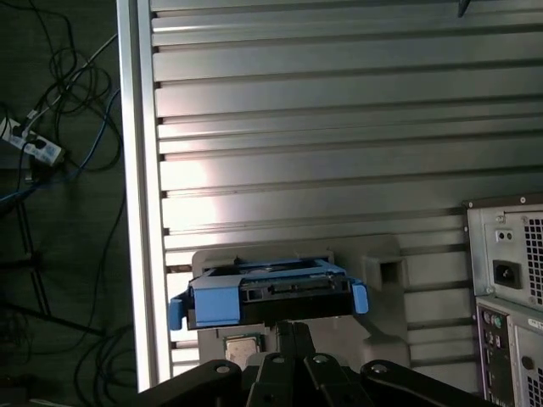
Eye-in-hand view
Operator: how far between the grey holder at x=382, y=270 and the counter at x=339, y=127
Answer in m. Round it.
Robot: 0.16m.
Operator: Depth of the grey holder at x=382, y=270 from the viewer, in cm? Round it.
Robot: 34cm.
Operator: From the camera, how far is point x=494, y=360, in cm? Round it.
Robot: 33cm.
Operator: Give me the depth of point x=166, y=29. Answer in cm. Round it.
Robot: 36cm.
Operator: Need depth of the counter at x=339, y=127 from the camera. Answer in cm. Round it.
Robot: 37cm.
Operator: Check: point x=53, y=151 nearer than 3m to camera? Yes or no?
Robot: Yes.
